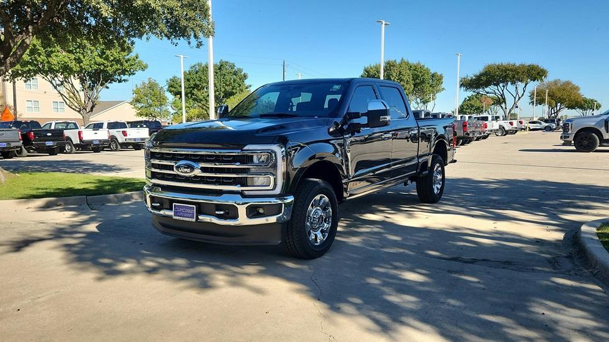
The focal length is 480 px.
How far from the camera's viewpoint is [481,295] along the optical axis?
418 cm

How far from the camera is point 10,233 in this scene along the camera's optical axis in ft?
21.3

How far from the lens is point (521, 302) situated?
4038mm

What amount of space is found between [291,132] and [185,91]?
56.7 m

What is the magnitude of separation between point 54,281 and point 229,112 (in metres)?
3.26

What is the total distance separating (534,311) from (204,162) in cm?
327

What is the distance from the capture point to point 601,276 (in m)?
4.58

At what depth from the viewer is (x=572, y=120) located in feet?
64.0

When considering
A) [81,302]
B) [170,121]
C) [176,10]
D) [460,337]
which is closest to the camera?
[460,337]

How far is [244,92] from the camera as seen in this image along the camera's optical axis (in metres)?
61.9

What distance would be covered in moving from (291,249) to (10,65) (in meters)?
9.63

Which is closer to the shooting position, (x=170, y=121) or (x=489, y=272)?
(x=489, y=272)

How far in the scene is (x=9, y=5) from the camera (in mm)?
10647

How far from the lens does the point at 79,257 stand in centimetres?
532

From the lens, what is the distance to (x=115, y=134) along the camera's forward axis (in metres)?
25.8

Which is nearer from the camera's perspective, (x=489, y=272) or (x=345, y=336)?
(x=345, y=336)

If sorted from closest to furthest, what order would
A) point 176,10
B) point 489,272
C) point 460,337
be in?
1. point 460,337
2. point 489,272
3. point 176,10

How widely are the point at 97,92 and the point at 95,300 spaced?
3785 centimetres

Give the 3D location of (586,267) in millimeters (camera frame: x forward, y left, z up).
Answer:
(4932, -2917, -1003)

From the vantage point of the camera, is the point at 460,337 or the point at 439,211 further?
the point at 439,211

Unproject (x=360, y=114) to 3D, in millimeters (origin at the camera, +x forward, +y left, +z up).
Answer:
(5935, -694, 710)

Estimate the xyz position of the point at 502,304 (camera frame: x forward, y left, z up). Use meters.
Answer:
(3.98, -1.65, -1.12)

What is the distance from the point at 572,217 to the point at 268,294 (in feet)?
17.7
